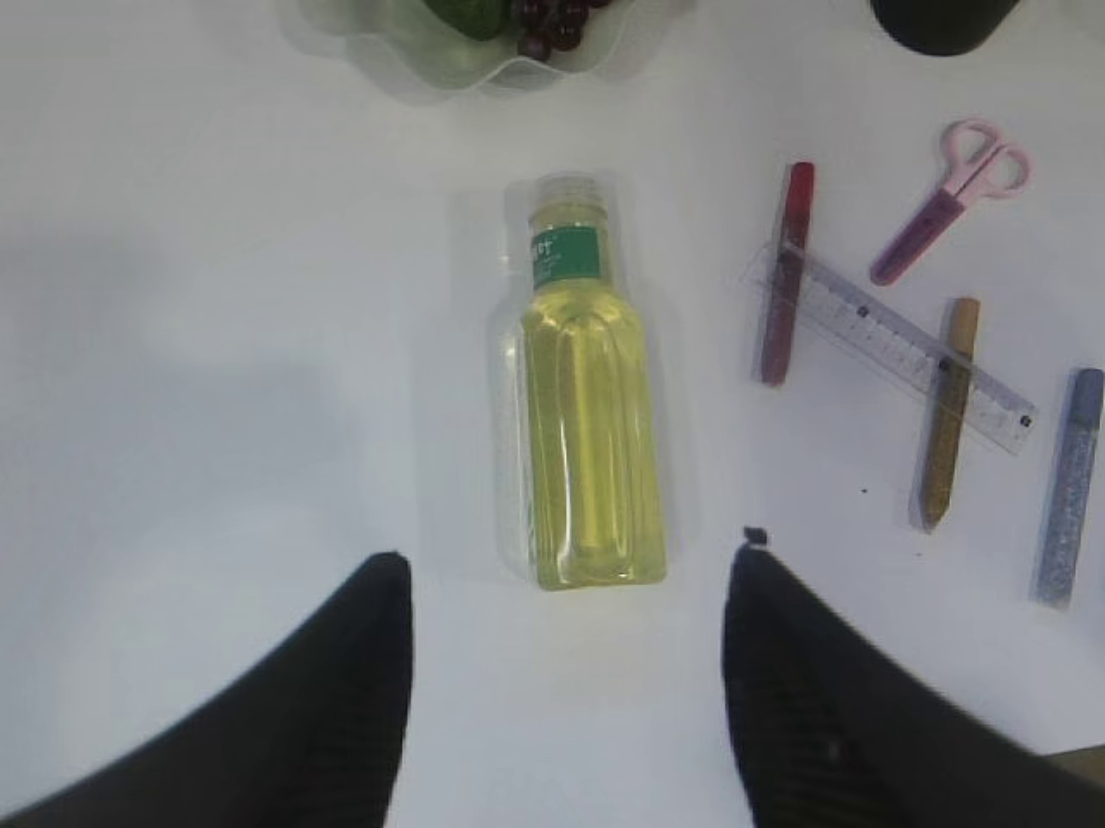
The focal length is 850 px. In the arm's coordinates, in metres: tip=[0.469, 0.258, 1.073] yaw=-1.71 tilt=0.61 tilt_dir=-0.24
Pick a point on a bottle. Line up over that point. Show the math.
Bottle: at (586, 433)
Spot straight below the gripper: (512, 597)
Offset right in the picture: about 0.031 m
Offset up in the picture: about 0.074 m
Picture right, in the arm's axes = (cos(yaw), sin(yaw)) = (cos(-1.71), sin(-1.71)) = (-0.139, -0.990)
Picture up, in the arm's axes = (-sin(yaw), cos(yaw)) = (0.990, -0.139)
Move = offset right * picture right + offset up * picture up = 0.031 * (-0.139, -0.990) + 0.074 * (0.990, -0.139) = (0.069, -0.041) m
Target = tip + move = (0.469, 0.258) + (0.069, -0.041) = (0.538, 0.217) m
Length of the move = sqrt(0.069^2 + (-0.041)^2) = 0.080 m
Already lined up (within 0.02 m)? 0.080 >= 0.02, so no
